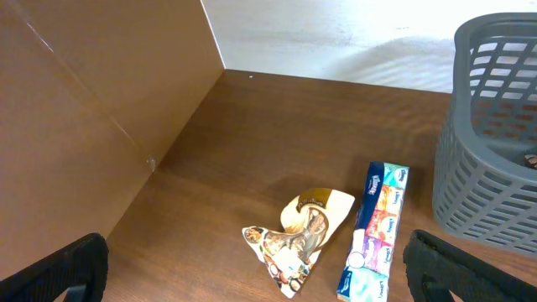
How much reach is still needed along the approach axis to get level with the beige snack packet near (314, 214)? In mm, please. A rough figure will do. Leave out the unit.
343
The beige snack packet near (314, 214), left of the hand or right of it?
right
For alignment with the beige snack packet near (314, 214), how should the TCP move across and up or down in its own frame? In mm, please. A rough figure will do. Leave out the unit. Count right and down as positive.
[85, 263]
